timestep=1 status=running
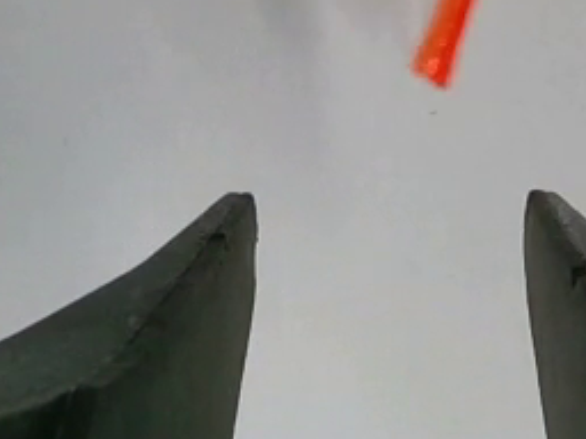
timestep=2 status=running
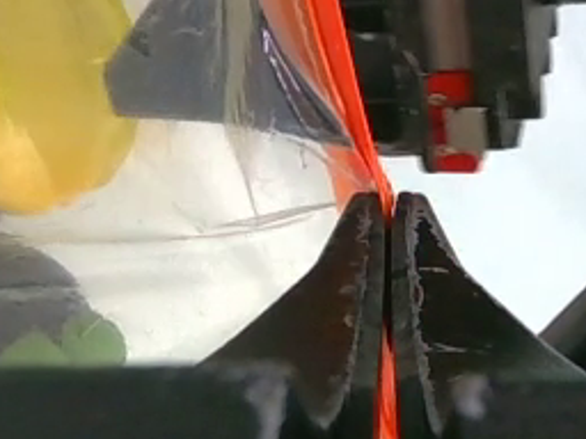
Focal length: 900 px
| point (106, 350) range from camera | 12 in. |
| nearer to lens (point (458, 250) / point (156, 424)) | Point (156, 424). |
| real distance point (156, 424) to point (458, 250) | 14 in. |
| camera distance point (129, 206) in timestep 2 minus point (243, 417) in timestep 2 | 11 in. |
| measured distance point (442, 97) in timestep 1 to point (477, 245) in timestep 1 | 2 in. |
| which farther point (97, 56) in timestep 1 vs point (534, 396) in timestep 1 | Point (534, 396) in timestep 1. |
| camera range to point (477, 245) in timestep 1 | 11 in. |
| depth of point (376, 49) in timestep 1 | 10 in. |
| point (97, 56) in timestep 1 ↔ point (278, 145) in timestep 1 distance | 2 in. |
